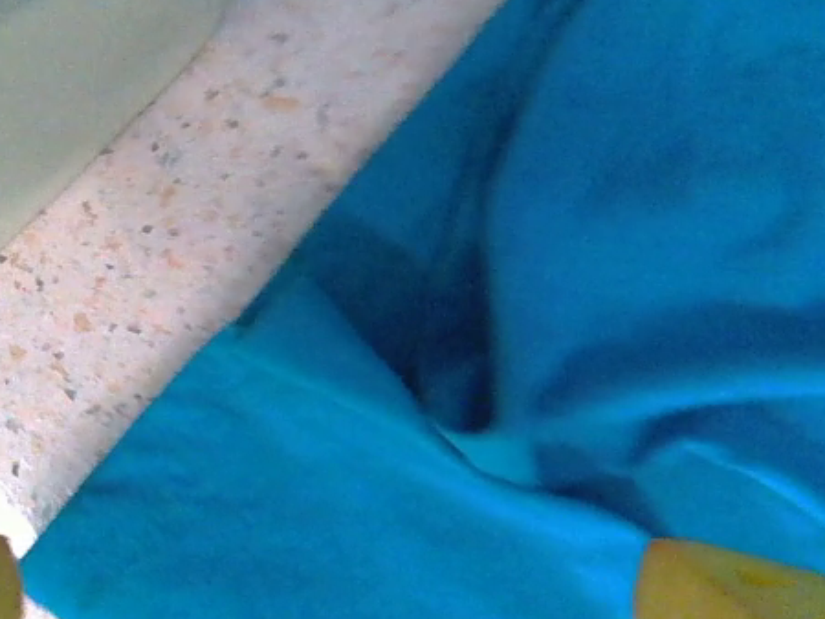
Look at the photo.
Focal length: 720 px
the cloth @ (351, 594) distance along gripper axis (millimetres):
53
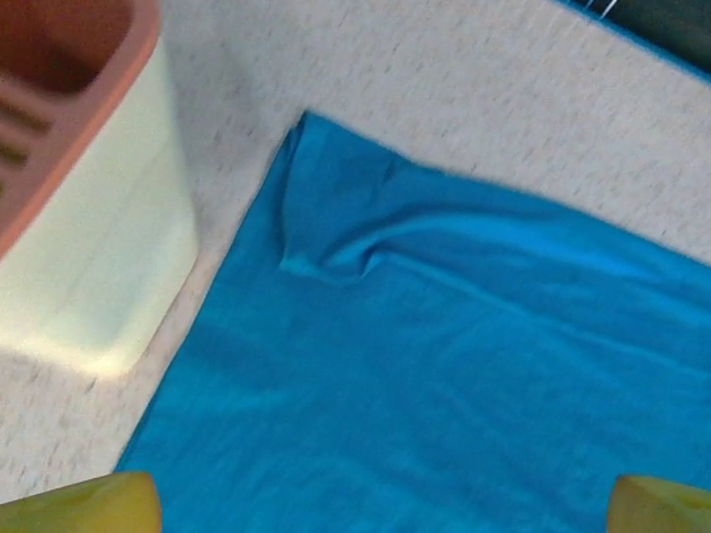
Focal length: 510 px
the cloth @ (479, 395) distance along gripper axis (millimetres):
230
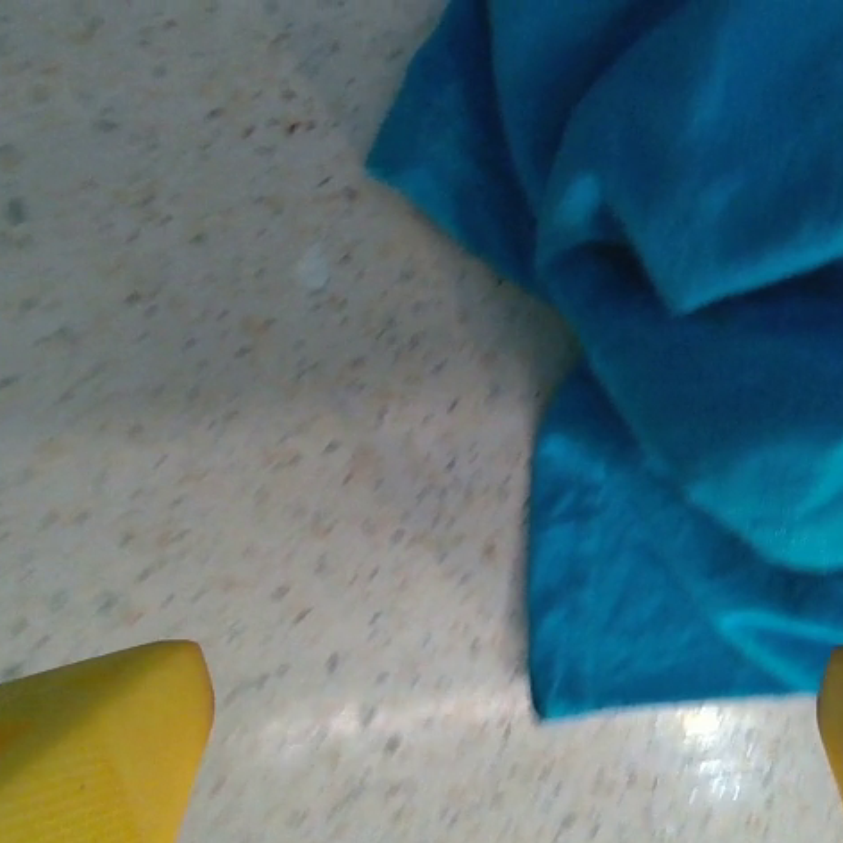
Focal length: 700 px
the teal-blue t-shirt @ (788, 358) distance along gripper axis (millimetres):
48
